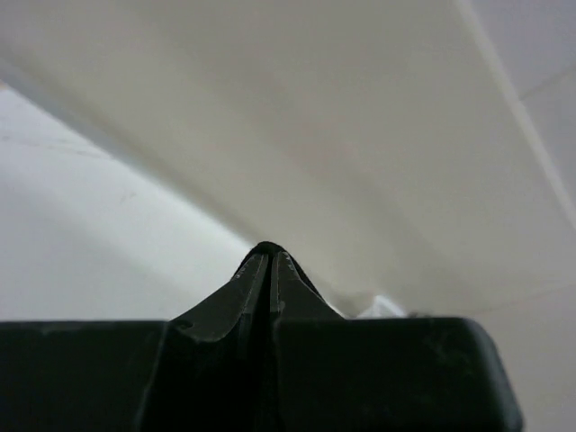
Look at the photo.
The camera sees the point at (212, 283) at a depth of 65.3cm.
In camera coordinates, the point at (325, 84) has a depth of 50.9cm.
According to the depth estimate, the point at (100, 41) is 49.7cm from the camera.
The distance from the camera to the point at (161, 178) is 66.5cm.
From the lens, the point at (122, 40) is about 49.2cm away.
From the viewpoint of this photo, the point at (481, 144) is 55.7cm away.
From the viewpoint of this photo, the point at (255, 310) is 8.7cm away.
